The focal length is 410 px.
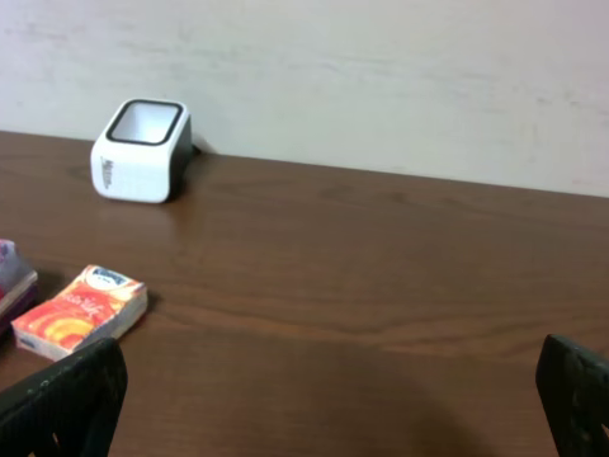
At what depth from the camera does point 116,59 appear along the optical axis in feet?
1.80

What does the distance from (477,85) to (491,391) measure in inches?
15.42

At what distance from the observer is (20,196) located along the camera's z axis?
474 millimetres

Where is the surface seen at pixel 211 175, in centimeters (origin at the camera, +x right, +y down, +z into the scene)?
(-12.1, -6.9, 54.5)

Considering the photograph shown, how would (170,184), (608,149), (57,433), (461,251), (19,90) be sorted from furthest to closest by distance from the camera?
(19,90) → (608,149) → (170,184) → (461,251) → (57,433)

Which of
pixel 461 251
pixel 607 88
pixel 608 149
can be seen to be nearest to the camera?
pixel 461 251

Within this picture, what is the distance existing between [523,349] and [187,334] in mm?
262

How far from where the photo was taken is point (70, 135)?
0.61 m

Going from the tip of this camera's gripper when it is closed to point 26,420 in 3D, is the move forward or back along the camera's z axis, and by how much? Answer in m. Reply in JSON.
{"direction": "back", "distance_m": 0.027}

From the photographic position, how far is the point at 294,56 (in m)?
0.52

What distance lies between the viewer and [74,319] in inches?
11.18

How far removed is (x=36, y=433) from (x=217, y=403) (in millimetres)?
213

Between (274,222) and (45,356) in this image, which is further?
(274,222)

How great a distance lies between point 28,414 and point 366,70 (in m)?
0.53

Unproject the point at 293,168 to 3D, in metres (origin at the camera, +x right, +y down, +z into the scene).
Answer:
(-0.014, -0.085, 0.581)

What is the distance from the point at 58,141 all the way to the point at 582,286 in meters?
0.69

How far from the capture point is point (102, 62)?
0.55 m

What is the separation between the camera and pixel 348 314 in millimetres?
341

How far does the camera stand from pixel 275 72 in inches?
21.09

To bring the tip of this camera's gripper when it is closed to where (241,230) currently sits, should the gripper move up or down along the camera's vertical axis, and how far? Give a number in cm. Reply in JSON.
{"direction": "up", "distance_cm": 3.2}

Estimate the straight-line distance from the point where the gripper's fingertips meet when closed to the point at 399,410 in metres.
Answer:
0.20

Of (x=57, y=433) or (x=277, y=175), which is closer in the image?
(x=57, y=433)

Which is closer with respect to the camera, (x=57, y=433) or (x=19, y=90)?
(x=57, y=433)

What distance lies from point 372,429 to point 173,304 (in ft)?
0.60

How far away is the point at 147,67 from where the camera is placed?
549 mm

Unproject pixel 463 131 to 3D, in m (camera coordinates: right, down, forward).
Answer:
(0.218, -0.133, 0.550)

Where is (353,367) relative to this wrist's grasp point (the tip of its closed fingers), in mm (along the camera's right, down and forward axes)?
(31, 66, 201)
